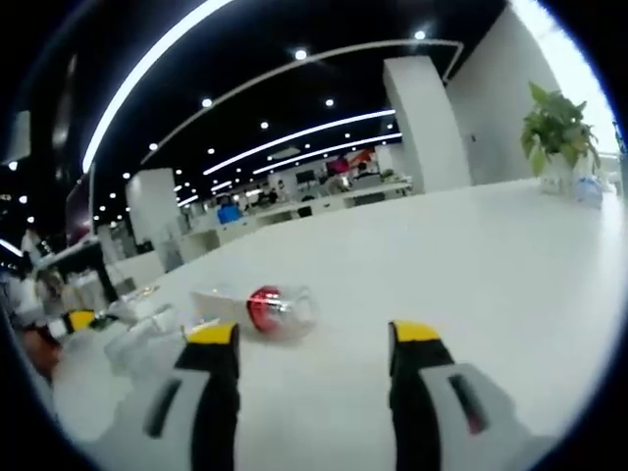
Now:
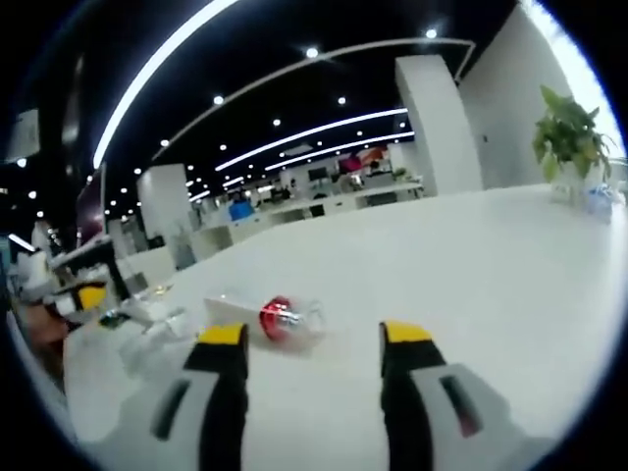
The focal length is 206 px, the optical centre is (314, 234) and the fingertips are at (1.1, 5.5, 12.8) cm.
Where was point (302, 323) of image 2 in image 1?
[291, 311]
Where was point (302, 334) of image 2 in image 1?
[292, 322]
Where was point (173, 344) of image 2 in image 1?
[157, 339]
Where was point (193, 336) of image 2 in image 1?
[178, 329]
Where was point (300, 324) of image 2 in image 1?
[289, 312]
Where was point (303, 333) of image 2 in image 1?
[293, 321]
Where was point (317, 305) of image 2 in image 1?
[306, 292]
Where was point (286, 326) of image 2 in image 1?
[274, 314]
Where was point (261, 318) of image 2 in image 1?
[248, 308]
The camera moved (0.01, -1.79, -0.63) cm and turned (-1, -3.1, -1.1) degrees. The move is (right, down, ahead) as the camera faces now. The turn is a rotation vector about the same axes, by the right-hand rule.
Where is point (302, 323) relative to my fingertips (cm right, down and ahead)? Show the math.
Same point in image 1: (291, 311)
Lens distortion: too large to triangulate
Depth by eye ≈ 16.5 cm
Right of the camera ≈ -1.0 cm
Down from the camera ≈ 7.7 cm
From the fingertips = (right, down, depth) - fingertips = (-1.0, 7.7, 16.5) - (1.1, 5.5, 12.8) = (-2.1, 2.2, 3.7) cm
Between the fingers? no
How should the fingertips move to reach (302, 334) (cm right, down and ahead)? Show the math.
Same point in image 1: (292, 322)
Lens distortion: too large to triangulate
Depth by eye ≈ 16.6 cm
Right of the camera ≈ -1.0 cm
Down from the camera ≈ 8.8 cm
From the fingertips = (right, down, depth) - fingertips = (-1.0, 8.8, 16.6) - (1.1, 5.5, 12.8) = (-2.1, 3.3, 3.8) cm
Between the fingers? no
